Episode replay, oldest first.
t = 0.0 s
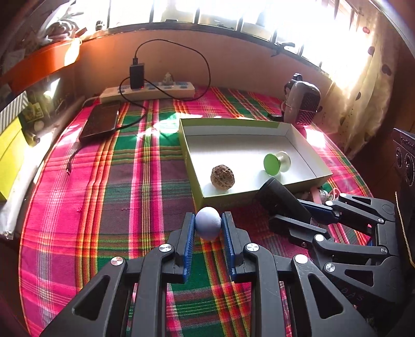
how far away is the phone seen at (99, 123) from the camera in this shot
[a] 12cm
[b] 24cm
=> [b] 24cm
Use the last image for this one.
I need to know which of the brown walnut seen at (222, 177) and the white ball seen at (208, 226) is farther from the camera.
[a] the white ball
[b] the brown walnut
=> [b] the brown walnut
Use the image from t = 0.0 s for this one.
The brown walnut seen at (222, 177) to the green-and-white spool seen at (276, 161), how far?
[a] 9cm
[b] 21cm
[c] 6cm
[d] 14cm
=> [a] 9cm
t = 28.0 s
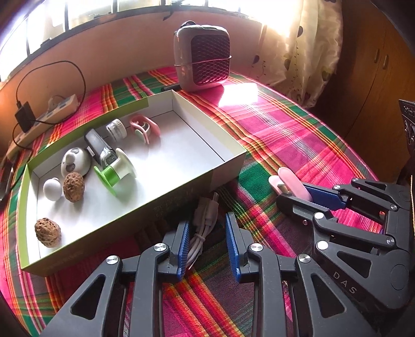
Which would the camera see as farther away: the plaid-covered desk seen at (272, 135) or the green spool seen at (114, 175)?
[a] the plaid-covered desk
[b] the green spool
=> [a] the plaid-covered desk
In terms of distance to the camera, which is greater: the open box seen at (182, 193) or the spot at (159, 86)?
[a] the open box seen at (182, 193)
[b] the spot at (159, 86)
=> [b] the spot at (159, 86)
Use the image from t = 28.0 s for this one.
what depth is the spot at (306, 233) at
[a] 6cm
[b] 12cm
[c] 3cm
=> [b] 12cm
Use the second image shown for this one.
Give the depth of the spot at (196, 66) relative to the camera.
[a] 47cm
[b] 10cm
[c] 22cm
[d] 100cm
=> [c] 22cm
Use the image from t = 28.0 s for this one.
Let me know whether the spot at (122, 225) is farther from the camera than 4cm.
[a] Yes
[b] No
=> [a] Yes
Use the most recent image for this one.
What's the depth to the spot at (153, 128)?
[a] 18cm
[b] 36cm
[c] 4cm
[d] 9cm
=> [a] 18cm
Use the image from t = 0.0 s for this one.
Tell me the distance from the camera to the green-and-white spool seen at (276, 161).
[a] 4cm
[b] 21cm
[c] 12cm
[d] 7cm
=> [b] 21cm
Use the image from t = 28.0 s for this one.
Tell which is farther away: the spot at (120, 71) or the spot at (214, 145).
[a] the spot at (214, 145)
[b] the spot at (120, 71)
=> [b] the spot at (120, 71)
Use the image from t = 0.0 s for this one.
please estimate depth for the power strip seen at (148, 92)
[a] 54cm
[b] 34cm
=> [b] 34cm
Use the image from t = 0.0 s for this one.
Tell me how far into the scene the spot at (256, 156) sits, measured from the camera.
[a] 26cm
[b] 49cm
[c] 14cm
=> [a] 26cm
